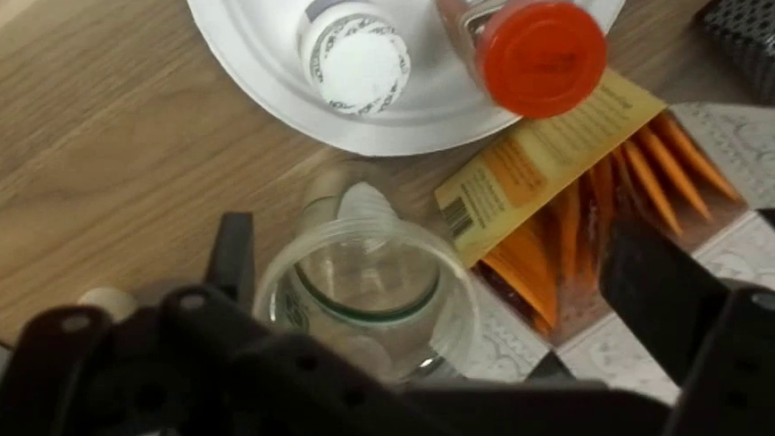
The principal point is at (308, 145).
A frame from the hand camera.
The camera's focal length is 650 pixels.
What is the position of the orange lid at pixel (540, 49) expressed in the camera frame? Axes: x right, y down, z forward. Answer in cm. 8.3, -3.4, 23.4
